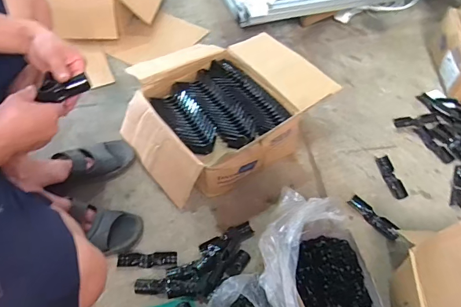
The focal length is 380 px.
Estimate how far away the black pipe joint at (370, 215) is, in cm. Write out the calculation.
Edges: (350, 199), (398, 237)
Real span ≈ 14.0 cm
Apparent span = sqrt((398 - 350)^2 + (237 - 199)^2) = 61 px
Depth = focal length * real span / apparent span = 380 * 14.0 / 61 = 87.2 cm
